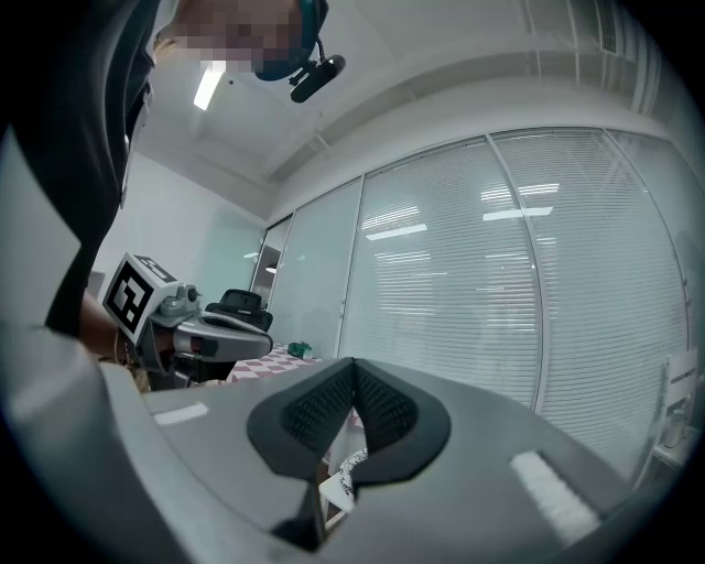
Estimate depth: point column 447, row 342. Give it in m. Approx. 0.699m.
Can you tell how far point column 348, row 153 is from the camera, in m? Approx. 1.895m.
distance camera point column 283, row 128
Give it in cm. Approx. 210.8cm.
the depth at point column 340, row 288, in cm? Approx. 120.8cm.
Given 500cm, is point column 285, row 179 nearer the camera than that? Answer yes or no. Yes.
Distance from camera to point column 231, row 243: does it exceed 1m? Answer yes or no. Yes.
